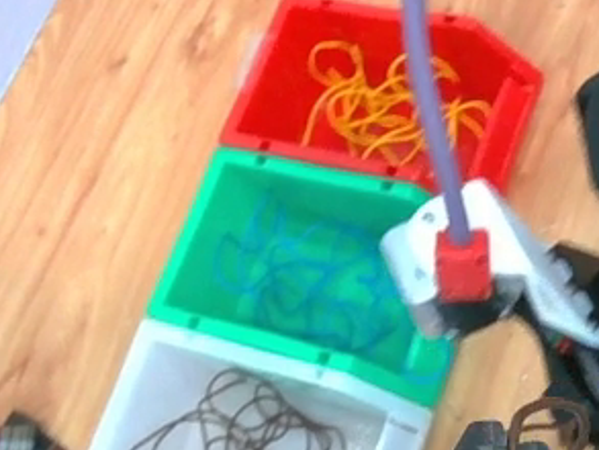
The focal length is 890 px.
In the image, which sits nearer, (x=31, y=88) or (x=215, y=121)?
(x=215, y=121)

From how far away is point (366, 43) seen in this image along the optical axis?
0.634 meters

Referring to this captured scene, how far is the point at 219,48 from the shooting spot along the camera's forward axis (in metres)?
0.749

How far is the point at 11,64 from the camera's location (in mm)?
814

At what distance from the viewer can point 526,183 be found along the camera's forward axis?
600mm

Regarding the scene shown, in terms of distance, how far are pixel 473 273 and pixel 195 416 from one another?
1.134 ft

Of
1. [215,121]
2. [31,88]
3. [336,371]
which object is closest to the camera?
[336,371]

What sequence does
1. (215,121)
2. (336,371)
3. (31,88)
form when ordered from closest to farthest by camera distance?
1. (336,371)
2. (215,121)
3. (31,88)

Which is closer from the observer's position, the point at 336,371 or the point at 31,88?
the point at 336,371

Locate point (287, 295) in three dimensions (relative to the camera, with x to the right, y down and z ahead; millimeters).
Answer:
(-7, 49, 631)

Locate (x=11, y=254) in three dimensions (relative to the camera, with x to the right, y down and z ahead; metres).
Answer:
(-0.212, 0.026, 0.741)

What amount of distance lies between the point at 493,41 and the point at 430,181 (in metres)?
0.109

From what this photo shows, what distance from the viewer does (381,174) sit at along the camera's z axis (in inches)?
21.69

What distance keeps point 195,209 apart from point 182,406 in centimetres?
12.5

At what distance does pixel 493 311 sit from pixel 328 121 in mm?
388

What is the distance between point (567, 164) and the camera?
59.4 centimetres

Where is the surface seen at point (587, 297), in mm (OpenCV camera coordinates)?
(109, 27, 325)

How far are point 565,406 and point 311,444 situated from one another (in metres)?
0.288

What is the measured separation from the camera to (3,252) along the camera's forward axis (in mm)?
743

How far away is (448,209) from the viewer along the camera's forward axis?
28.0cm

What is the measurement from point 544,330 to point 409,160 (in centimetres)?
32.9

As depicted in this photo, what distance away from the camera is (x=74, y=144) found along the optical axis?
763 millimetres
